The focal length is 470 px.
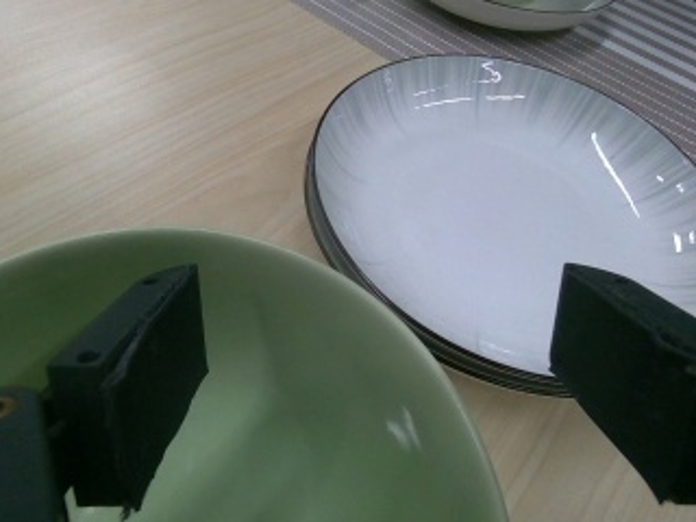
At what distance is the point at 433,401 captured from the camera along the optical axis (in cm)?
9.8

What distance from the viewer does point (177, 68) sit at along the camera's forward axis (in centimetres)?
27.4

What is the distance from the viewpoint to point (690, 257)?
20.3cm

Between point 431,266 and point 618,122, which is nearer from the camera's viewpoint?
point 431,266

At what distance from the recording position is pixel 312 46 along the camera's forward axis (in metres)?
0.30

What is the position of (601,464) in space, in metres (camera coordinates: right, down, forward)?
(0.094, 0.076, 0.177)

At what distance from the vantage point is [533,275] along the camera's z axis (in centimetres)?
20.7

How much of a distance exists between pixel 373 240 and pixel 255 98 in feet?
0.41

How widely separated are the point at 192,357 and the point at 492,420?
0.13 metres

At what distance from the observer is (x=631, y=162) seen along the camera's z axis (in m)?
0.24

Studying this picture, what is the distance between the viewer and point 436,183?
228 mm

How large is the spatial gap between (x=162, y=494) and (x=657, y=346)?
0.13 m

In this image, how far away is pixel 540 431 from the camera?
7.10 inches

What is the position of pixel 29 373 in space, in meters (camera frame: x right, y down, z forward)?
(-0.069, 0.024, 0.099)

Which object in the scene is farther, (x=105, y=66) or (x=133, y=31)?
(x=133, y=31)

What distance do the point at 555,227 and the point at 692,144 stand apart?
150 millimetres

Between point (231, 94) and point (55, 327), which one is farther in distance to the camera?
point (231, 94)

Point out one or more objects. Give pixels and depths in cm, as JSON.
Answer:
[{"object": "white plate", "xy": [525, 205], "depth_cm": 23.0}]
